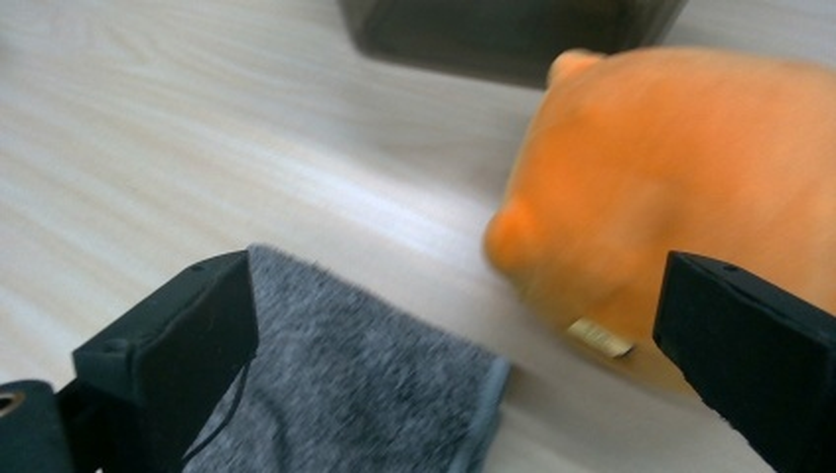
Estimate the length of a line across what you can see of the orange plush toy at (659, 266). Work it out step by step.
Physical size ~ 11.7 cm
Opposite edges: (659, 48), (659, 385)
Size in the image = 385 - 48 = 337 px
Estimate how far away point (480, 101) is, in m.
0.274
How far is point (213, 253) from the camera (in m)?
0.230
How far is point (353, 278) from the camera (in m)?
0.218
